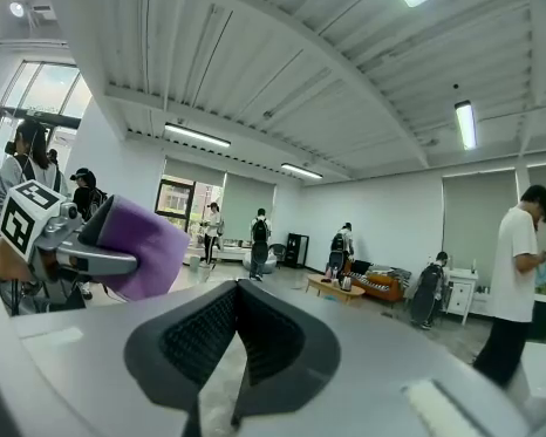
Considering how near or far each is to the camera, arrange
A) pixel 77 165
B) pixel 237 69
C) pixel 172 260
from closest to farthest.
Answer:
pixel 172 260, pixel 237 69, pixel 77 165

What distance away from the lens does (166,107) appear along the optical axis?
2058mm

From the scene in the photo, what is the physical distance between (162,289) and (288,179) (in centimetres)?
581.5

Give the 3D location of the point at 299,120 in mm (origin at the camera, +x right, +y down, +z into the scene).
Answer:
(462, -1521, 2552)

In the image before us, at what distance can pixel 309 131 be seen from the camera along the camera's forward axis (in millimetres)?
2879

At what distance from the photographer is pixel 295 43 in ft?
3.478

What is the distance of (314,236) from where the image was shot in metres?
5.576

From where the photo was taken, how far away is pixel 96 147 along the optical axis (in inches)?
108.32

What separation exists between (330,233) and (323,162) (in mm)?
2114

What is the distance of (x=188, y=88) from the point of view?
1841 mm

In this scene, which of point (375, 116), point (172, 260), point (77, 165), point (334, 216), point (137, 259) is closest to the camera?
point (137, 259)

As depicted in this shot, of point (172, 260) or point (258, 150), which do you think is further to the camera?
point (258, 150)

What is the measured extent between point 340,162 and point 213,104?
3.097 m

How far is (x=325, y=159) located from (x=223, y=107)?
2.601 meters

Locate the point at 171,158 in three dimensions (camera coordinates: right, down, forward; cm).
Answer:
(-264.2, -154.3, 398.1)

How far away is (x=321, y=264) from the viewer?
206.76 inches

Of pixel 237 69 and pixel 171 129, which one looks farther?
pixel 171 129

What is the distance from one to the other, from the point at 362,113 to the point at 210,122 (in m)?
2.332

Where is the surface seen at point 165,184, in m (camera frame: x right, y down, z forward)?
(-2.778, -0.840, 4.014)

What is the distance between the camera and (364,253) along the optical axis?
168.65 inches

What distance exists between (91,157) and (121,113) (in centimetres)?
156.7

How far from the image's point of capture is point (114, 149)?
3.025m

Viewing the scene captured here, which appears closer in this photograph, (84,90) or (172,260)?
(172,260)
